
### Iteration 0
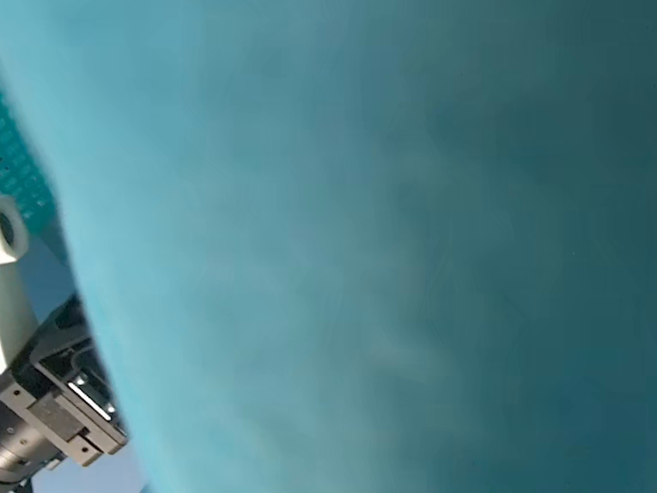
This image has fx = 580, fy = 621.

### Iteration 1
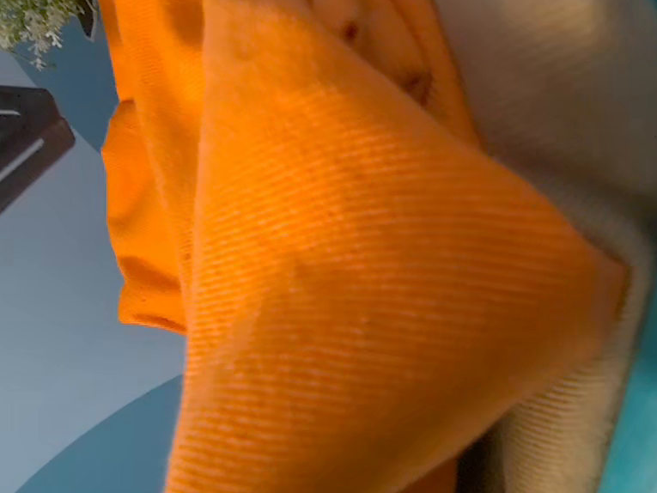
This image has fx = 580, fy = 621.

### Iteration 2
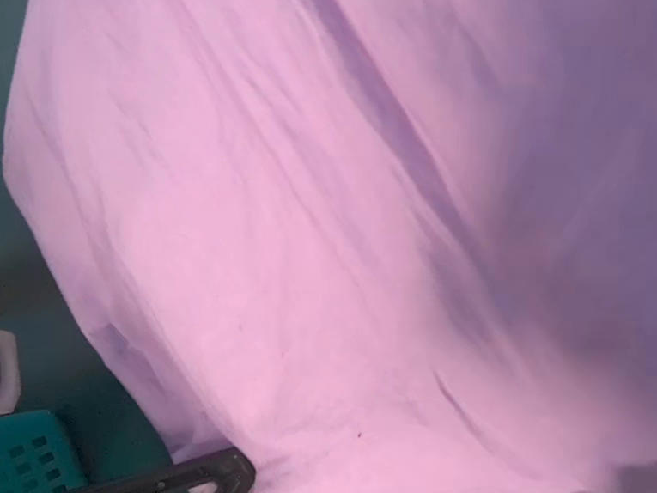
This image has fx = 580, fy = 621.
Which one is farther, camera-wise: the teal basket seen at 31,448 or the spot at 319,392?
the teal basket seen at 31,448

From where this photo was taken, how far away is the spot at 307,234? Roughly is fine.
167 mm

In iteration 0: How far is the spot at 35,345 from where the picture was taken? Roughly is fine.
339 mm

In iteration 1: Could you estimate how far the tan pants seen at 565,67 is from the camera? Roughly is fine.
85 mm

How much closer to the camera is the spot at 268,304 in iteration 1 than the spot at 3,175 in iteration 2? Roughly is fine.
285 mm

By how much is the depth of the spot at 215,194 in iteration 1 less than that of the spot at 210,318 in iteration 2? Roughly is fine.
111 mm

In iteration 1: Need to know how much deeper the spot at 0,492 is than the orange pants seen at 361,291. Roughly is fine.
554 mm

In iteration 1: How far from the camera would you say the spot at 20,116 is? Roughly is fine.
330 mm

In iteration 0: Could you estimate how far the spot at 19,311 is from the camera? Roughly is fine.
344 mm

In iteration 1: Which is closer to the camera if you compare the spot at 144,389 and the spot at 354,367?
the spot at 354,367

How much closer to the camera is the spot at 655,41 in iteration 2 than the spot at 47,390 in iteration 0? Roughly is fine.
232 mm

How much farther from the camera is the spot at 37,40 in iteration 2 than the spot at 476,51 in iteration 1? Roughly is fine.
168 mm

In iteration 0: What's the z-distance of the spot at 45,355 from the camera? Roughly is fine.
331 mm

